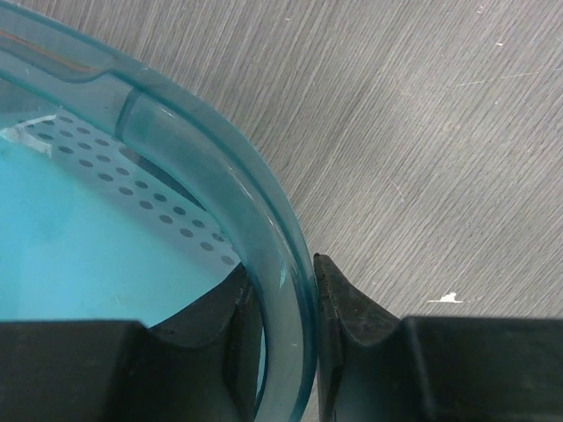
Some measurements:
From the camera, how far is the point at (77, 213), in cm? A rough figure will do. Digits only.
21
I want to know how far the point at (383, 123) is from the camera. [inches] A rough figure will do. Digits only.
10
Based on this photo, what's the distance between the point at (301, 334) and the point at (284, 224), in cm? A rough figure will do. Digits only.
3
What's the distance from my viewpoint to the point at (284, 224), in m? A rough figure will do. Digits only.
0.12
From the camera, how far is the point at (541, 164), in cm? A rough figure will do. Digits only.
23
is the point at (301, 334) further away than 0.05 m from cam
yes
